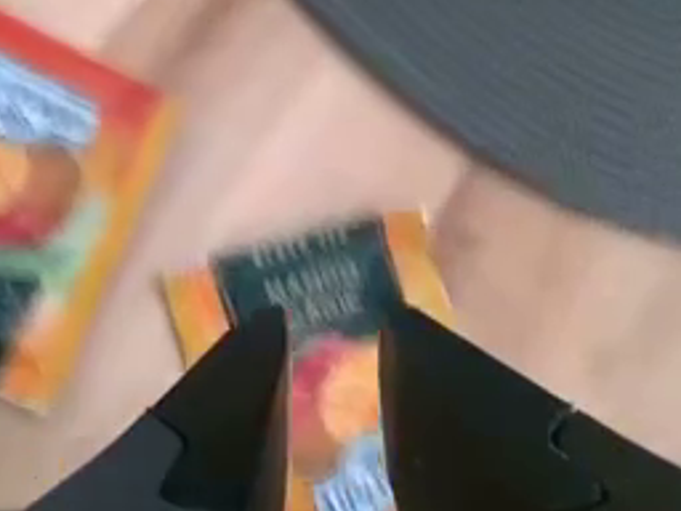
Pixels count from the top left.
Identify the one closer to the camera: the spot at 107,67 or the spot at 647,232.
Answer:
The spot at 107,67
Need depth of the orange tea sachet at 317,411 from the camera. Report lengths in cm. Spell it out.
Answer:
Nineteen centimetres
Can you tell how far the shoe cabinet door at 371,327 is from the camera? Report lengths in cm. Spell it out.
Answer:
Can't see any shoe cabinet door
